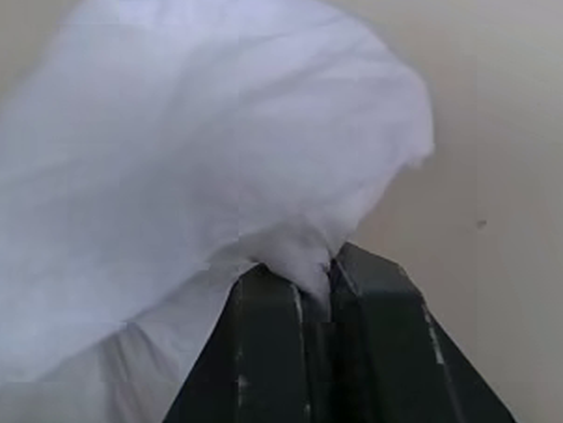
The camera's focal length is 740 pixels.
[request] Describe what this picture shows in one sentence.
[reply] A dark gripper is pinching a piece of crumpled white, cloth-like material above a plain pale surface.
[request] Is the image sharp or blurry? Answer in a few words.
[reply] Somewhat soft and blurry
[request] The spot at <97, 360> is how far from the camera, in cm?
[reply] 8.8 cm
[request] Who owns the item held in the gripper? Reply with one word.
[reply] Unknown
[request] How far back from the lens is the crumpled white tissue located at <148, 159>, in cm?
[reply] 9.6 cm
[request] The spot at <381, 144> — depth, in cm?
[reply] 9.8 cm
